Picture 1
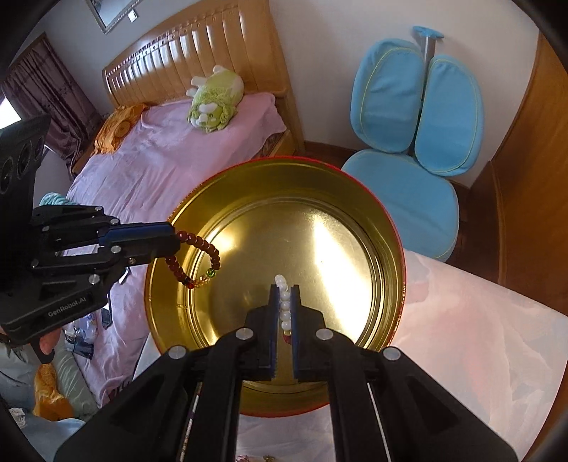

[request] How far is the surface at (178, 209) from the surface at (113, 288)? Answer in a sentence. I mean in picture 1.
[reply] The segment joining the surface at (178, 209) and the surface at (113, 288) has a length of 68 cm.
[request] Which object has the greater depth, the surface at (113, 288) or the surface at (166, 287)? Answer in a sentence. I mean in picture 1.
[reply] In terms of distance to the camera, between the surface at (113, 288) and the surface at (166, 287) the larger belongs to the surface at (113, 288).
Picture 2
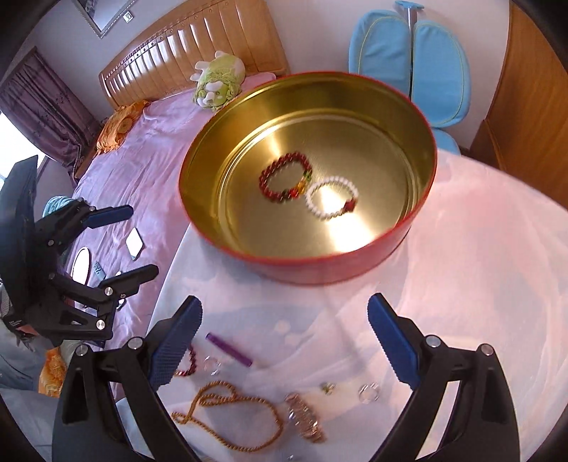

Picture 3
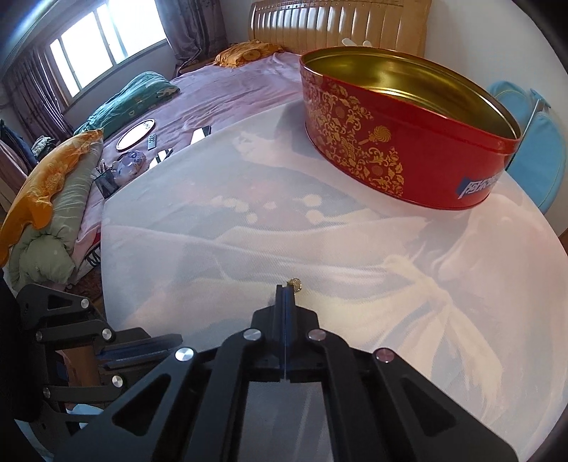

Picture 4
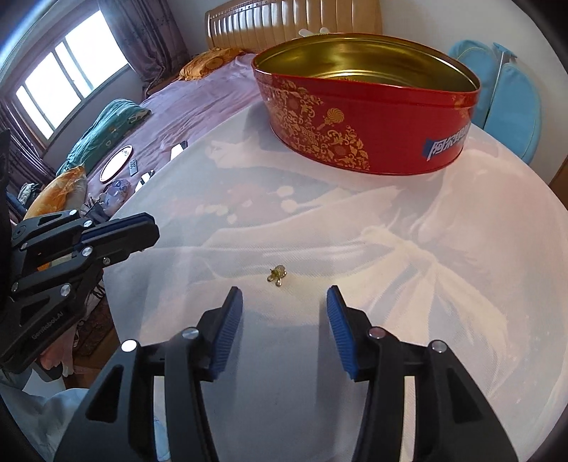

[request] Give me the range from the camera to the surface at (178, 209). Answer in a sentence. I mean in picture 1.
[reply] The surface at (178, 209) is at a depth of 24 cm.
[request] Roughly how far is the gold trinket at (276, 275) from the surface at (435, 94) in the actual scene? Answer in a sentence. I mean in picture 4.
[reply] The 3D distance between the gold trinket at (276, 275) and the surface at (435, 94) comes to 18 cm.
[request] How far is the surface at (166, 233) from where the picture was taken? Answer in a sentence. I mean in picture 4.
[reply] The surface at (166, 233) has a depth from the camera of 19 cm.
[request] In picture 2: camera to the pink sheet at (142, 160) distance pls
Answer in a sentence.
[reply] The z-distance from the camera to the pink sheet at (142, 160) is 88 cm.
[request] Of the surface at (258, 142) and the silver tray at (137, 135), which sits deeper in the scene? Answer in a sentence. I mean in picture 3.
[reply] For the surface at (258, 142) versus the silver tray at (137, 135), the deeper object is the silver tray at (137, 135).
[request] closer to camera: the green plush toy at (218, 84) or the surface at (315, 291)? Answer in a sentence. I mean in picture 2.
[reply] Measured from the camera, the closer of the green plush toy at (218, 84) and the surface at (315, 291) is the surface at (315, 291).
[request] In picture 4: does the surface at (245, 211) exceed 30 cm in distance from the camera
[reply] No
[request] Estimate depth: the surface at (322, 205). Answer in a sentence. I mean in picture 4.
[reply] The z-distance from the camera to the surface at (322, 205) is 17 cm.
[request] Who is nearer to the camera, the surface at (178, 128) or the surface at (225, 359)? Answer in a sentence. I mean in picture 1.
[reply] Between the surface at (178, 128) and the surface at (225, 359), the one that comes first in depth is the surface at (225, 359).
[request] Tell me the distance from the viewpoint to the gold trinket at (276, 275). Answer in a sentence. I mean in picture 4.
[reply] The depth of the gold trinket at (276, 275) is 15 cm.
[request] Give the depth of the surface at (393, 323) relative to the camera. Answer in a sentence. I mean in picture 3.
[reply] The camera sees the surface at (393, 323) at a depth of 12 cm.
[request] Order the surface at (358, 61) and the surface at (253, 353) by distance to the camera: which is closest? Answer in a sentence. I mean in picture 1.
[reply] Comparing the surface at (358, 61) and the surface at (253, 353), the smaller distance from the camera belongs to the surface at (253, 353).
